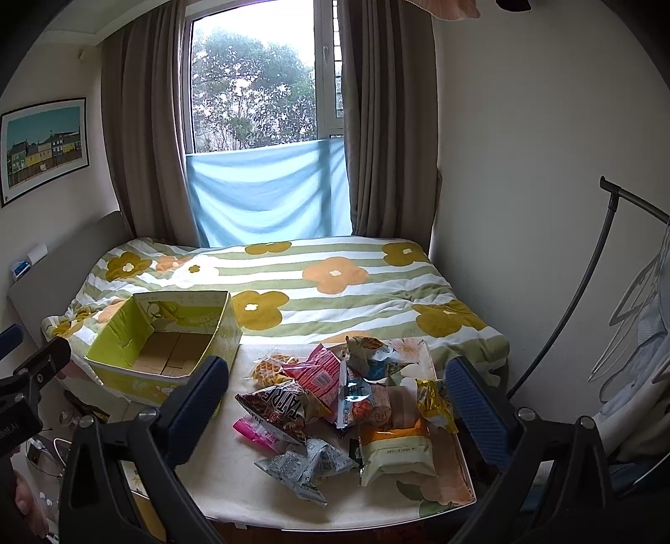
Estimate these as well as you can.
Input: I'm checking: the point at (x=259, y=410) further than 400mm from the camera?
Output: No
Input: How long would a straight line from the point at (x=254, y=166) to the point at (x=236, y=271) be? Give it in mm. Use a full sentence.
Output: From the point at (x=254, y=166) to the point at (x=236, y=271) it is 692mm.
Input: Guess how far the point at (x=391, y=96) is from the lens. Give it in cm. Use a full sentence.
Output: The estimated depth of the point at (x=391, y=96) from the camera is 100.4cm.
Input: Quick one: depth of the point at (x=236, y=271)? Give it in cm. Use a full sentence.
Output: In camera coordinates, the point at (x=236, y=271) has a depth of 109.4cm.
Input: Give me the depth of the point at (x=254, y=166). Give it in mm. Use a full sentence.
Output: Seen from the camera, the point at (x=254, y=166) lies at a depth of 1352mm.
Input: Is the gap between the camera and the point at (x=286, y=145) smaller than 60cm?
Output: No
